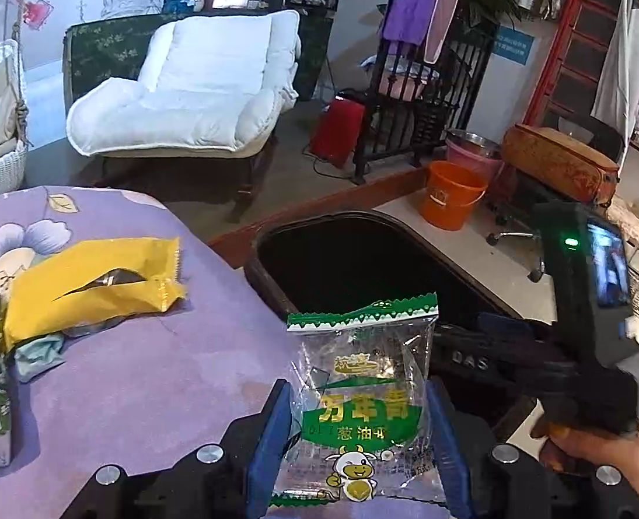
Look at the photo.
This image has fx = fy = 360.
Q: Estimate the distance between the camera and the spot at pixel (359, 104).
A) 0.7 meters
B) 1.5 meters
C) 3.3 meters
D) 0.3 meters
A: B
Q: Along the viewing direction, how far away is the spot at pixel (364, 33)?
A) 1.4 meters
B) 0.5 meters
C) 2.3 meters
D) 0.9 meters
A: C
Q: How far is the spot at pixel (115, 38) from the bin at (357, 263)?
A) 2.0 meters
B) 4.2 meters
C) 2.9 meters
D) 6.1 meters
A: A
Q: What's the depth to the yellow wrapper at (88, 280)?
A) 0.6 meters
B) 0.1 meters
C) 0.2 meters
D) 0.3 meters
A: C
